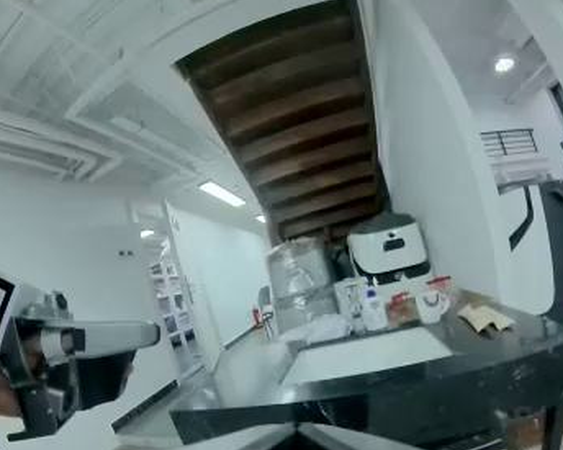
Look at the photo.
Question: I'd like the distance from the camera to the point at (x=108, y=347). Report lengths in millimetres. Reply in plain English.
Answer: Measured from the camera, the point at (x=108, y=347) is 177 mm away.

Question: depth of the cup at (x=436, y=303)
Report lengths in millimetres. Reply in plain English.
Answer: From where the picture was taken, the cup at (x=436, y=303) is about 647 mm away.

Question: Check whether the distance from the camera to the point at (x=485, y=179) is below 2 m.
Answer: yes

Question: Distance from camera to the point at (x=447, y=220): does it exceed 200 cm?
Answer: no

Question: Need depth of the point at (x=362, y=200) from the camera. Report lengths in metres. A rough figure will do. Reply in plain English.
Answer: The distance from the camera to the point at (x=362, y=200) is 2.87 m.

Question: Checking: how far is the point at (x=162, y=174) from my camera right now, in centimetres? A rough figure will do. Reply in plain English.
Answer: From the viewpoint of this photo, the point at (x=162, y=174) is 299 cm away.

